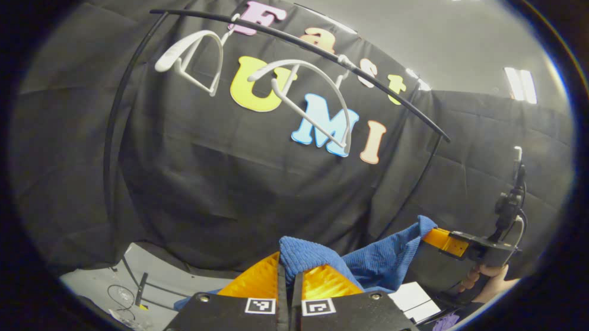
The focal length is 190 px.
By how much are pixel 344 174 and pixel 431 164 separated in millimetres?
626

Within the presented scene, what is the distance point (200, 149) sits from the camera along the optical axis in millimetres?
843

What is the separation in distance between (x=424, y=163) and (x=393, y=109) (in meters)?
0.481

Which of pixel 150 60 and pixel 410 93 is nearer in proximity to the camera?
pixel 150 60

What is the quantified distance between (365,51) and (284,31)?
23.35 inches

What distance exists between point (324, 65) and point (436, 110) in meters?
0.984

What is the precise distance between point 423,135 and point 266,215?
1.246 meters

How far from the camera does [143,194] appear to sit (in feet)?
2.569

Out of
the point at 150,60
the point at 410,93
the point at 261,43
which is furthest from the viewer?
the point at 410,93

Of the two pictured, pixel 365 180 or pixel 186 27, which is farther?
pixel 365 180

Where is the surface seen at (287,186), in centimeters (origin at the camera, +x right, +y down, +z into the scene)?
(-3.9, 13.4, 105.2)

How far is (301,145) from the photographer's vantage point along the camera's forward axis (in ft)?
3.355

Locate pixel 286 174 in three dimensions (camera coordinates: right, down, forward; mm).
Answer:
(-42, 58, 1035)

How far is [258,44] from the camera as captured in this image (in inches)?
32.01

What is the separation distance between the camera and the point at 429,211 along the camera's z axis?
2.981 feet

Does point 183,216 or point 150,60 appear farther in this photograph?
point 183,216

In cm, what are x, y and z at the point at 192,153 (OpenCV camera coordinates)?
(-50.0, -6.2, 83.2)

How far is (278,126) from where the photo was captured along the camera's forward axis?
961 mm

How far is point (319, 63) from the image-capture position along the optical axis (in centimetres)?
96.1

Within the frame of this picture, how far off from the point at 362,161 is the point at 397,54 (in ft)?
3.706

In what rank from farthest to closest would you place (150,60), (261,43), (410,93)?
(410,93) → (261,43) → (150,60)

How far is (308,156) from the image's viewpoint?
1056 millimetres

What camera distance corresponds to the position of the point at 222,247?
995 mm
